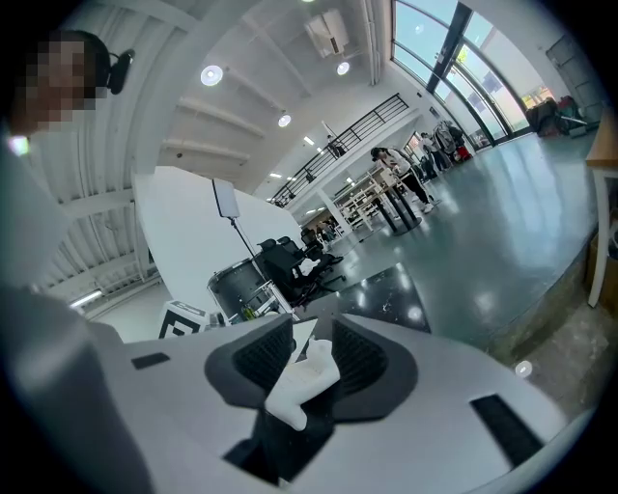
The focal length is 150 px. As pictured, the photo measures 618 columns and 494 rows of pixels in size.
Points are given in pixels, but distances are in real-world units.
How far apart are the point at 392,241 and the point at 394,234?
0.955 feet

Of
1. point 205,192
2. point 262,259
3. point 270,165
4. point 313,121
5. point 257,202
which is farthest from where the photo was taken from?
point 270,165

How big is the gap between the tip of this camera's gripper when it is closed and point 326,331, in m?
0.334

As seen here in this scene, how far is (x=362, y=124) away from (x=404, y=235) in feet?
17.657

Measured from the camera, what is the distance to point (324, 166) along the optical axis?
20.279ft

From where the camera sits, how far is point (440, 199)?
2.307 m

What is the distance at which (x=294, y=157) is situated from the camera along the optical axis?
6863 mm

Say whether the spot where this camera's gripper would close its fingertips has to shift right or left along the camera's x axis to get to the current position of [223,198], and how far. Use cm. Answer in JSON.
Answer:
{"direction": "left", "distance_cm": 87.2}

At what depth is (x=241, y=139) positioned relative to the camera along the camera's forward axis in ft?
18.043

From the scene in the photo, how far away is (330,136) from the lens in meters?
5.508

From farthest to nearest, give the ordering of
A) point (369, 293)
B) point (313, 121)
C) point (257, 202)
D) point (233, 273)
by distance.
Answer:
1. point (313, 121)
2. point (257, 202)
3. point (233, 273)
4. point (369, 293)

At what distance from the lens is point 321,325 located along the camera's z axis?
0.418 meters

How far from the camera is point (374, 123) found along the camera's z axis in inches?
179.55

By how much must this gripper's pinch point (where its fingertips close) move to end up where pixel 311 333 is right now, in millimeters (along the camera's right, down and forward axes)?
(10, 219, 301)

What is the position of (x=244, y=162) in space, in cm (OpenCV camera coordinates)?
(-350.5, -439.7, 685.3)

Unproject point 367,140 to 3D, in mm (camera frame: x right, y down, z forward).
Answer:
(2177, -3978, 4678)

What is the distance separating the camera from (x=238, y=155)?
19.772 ft

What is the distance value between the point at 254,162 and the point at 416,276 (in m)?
8.357

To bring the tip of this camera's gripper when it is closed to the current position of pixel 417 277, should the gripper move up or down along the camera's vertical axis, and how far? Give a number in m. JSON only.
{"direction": "down", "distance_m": 0.256}

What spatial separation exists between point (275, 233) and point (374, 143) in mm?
4977

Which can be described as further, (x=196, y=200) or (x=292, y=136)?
(x=292, y=136)

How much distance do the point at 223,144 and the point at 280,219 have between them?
4593mm

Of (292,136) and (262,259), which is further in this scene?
(292,136)

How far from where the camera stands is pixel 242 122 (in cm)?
463.0

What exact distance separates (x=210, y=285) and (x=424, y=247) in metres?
2.540

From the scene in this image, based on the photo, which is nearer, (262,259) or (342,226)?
(262,259)

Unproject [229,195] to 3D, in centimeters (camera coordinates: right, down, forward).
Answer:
(-87.1, -53.0, 141.4)
